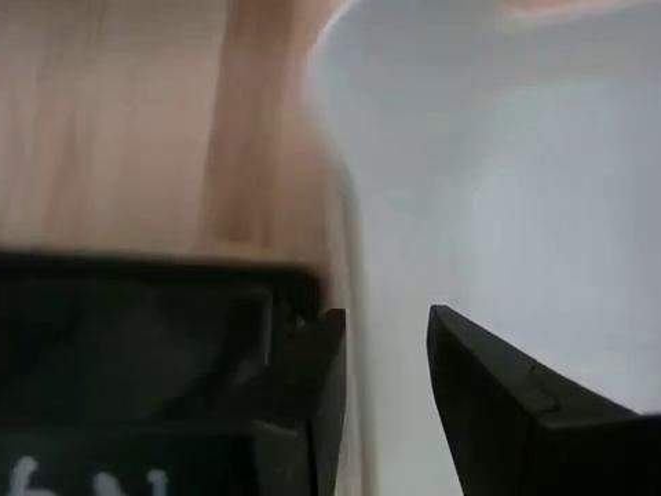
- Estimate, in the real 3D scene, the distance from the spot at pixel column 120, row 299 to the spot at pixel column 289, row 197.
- roughly 0.081 m
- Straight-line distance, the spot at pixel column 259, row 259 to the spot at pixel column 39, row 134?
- roughly 0.099 m
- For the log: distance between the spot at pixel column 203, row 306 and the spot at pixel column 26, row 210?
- roughly 0.078 m
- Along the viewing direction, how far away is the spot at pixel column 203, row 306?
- roughly 0.189 m
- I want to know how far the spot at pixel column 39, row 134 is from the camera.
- roughly 0.178 m
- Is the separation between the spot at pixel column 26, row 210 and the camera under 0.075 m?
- no
